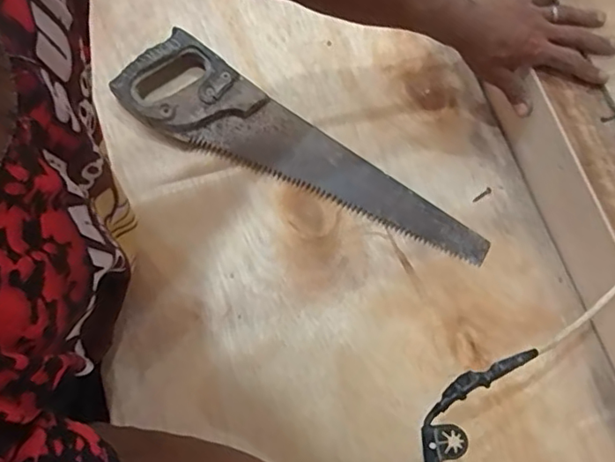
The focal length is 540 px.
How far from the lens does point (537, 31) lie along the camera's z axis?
0.544m

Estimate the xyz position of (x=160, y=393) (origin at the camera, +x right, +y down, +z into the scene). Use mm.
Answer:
(-151, 167, 560)

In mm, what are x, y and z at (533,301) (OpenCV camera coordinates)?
(246, 76, 592)

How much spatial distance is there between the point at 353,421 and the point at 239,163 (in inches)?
12.08

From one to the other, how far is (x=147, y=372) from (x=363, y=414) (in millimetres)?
227

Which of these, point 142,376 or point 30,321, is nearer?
point 30,321

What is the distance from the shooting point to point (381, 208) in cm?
61.1

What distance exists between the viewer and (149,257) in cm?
60.0

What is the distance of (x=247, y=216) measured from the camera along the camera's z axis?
611mm

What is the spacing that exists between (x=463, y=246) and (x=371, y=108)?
195 millimetres

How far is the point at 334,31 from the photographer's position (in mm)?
673

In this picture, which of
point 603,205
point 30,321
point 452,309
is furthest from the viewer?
point 452,309

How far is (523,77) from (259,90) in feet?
0.946

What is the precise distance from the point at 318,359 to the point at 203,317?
0.427 feet

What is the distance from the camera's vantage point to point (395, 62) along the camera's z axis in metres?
0.663

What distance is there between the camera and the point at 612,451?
548mm

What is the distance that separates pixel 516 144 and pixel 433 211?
0.126 m

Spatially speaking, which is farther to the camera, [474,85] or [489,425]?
[474,85]

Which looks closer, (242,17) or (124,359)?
(124,359)

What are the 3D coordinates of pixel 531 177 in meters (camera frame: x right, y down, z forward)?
(0.252, -0.060, 0.611)

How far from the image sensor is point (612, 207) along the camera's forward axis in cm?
52.5

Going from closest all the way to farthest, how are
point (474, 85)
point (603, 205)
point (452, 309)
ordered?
point (603, 205)
point (452, 309)
point (474, 85)

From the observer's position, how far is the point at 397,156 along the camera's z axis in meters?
0.626
